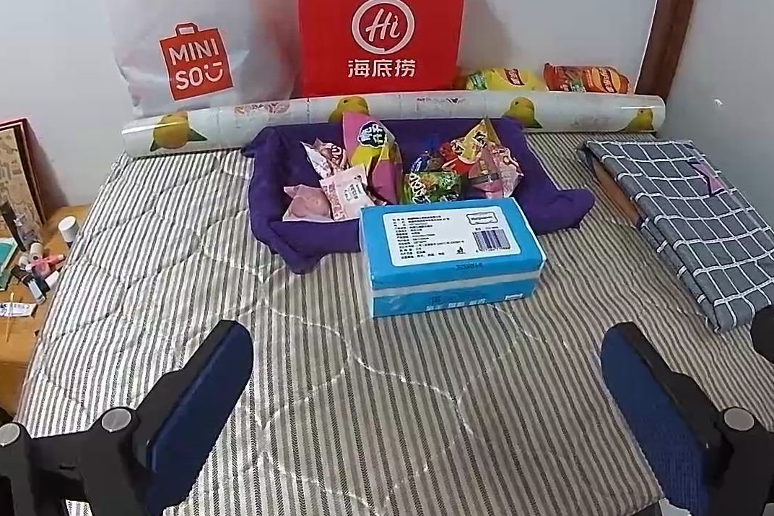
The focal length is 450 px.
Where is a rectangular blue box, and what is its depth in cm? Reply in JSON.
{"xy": [444, 255], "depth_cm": 37.3}
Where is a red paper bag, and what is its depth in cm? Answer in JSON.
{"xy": [380, 1], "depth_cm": 54.3}
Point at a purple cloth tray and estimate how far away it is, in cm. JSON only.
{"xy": [549, 206], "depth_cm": 47.9}
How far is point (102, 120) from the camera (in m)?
0.63
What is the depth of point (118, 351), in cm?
31.1
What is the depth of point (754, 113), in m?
0.62
